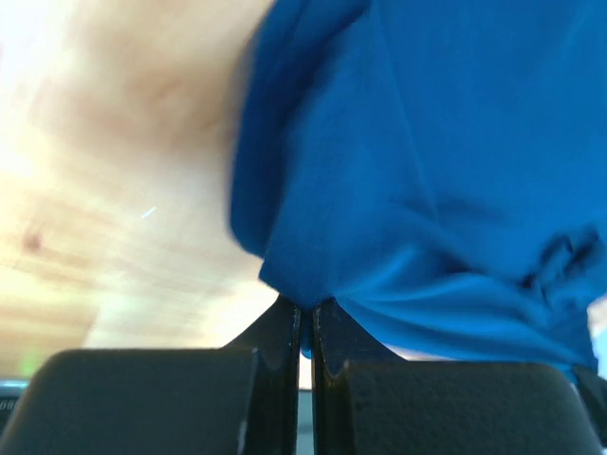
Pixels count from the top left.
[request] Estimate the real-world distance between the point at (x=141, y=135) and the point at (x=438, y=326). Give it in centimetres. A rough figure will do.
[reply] approx 22 centimetres
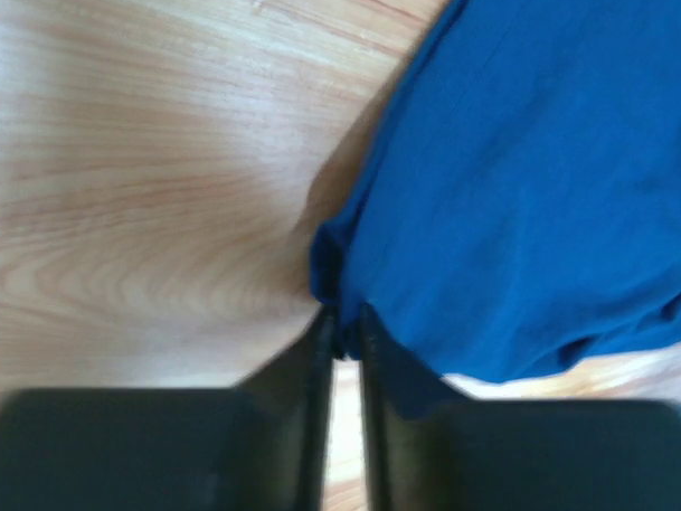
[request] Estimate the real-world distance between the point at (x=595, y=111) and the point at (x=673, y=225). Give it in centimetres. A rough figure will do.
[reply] approx 11 centimetres
